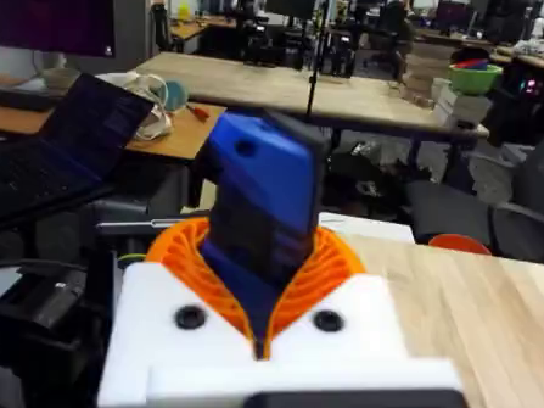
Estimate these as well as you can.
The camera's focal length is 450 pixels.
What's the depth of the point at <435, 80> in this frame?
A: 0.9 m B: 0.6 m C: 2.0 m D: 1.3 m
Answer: C: 2.0 m
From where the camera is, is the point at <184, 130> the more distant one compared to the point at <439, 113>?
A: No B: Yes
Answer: A: No
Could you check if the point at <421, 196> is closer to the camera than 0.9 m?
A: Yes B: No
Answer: B: No
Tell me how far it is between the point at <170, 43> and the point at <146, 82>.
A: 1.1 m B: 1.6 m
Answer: B: 1.6 m
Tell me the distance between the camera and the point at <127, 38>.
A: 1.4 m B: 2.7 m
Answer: B: 2.7 m
